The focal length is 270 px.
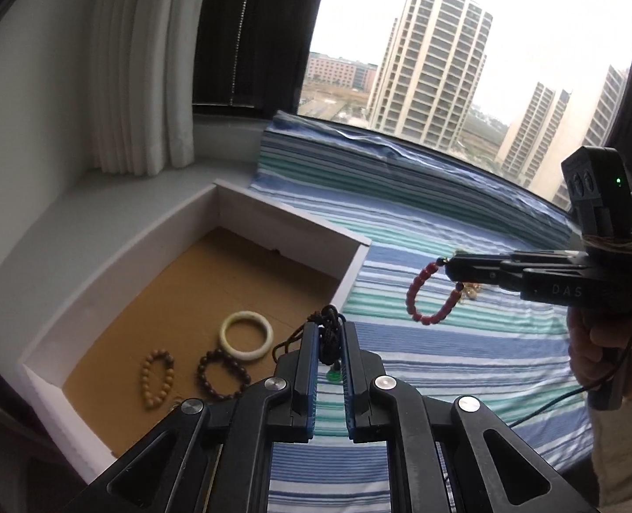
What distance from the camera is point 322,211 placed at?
64.1 cm

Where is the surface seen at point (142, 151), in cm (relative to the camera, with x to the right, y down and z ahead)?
(-48.2, -29.1, 59.9)

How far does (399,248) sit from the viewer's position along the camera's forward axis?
1.945 feet

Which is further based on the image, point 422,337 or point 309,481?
point 422,337

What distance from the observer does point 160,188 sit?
2.013ft

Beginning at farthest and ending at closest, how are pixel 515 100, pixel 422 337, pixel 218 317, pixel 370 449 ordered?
pixel 515 100
pixel 422 337
pixel 218 317
pixel 370 449

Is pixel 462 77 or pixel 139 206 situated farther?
pixel 462 77

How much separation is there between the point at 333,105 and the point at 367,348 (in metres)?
0.731

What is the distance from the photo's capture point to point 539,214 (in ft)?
2.349

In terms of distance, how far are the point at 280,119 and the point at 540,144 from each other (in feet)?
3.134

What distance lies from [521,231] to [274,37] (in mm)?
1027

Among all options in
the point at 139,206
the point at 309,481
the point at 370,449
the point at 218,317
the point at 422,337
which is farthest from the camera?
the point at 139,206

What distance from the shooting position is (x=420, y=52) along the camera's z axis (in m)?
0.610

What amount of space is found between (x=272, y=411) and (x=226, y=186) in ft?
1.526

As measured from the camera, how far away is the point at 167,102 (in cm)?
55.8

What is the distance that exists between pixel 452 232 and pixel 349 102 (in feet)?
1.685

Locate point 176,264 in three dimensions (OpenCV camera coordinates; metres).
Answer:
(-0.253, 0.013, 0.444)

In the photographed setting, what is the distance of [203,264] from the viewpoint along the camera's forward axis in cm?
45.6

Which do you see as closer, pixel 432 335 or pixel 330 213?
pixel 432 335

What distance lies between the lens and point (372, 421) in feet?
0.203

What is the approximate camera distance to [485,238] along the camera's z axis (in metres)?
0.710

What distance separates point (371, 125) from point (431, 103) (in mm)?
218

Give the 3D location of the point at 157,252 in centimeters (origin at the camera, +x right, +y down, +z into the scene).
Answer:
(-26.5, -0.7, 39.6)
